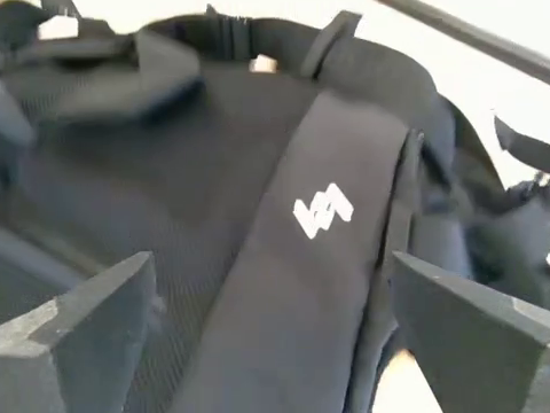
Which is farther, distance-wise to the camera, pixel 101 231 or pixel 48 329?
pixel 101 231

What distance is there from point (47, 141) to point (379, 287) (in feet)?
0.72

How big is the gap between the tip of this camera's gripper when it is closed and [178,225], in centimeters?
10.9

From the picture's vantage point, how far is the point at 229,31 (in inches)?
12.74

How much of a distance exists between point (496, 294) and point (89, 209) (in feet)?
0.66

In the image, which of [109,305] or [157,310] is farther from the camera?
[157,310]

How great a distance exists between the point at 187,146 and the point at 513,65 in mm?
345

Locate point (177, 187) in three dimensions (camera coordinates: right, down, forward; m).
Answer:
(-0.059, -0.011, 0.217)

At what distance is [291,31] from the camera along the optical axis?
0.31m

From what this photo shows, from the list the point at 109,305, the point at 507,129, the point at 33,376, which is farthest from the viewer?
the point at 507,129

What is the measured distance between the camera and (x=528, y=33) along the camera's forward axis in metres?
0.41

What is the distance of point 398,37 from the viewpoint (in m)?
0.41

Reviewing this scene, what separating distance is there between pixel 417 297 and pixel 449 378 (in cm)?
1.8

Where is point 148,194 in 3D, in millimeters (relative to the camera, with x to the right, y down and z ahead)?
(-75, -7, 214)

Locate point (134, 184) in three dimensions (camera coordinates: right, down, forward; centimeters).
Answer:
(-8.5, -1.4, 21.7)

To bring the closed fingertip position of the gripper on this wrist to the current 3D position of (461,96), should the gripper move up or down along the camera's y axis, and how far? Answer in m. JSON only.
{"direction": "up", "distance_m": 0.121}

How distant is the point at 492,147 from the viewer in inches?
13.07

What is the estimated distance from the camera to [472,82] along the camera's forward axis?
0.38 meters

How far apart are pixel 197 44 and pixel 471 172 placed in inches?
10.02

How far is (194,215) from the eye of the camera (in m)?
0.21

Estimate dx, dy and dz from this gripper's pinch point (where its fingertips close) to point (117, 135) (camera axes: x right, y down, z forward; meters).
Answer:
(-0.103, -0.065, 0.124)

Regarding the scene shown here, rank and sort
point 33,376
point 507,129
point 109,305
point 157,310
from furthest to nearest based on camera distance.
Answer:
point 507,129, point 157,310, point 109,305, point 33,376

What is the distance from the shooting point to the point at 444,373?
0.09 m

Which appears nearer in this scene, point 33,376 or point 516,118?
point 33,376

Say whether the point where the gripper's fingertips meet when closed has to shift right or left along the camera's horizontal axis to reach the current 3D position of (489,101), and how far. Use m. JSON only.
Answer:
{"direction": "right", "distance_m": 0.198}

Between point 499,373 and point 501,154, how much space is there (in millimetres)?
307

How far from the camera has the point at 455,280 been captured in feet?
0.29
